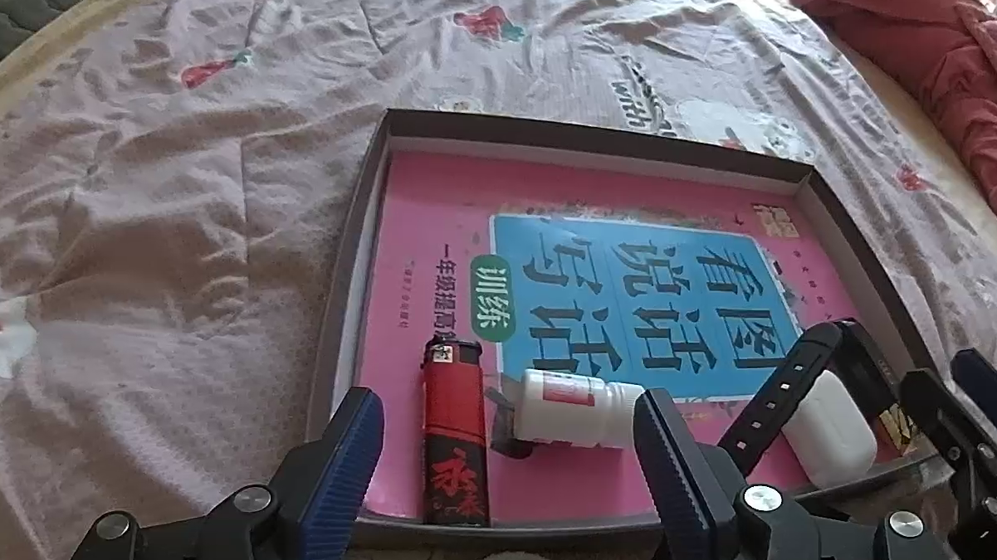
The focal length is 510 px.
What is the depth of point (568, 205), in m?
0.293
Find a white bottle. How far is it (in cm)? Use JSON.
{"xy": [578, 410], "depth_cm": 17.8}
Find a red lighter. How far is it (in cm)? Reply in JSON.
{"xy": [452, 435], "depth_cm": 17.8}
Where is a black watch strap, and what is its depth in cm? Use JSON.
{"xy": [788, 392], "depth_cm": 13.9}
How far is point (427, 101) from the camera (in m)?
0.354
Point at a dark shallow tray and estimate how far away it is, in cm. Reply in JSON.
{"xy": [345, 300], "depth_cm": 20.1}
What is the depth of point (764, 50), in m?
0.551
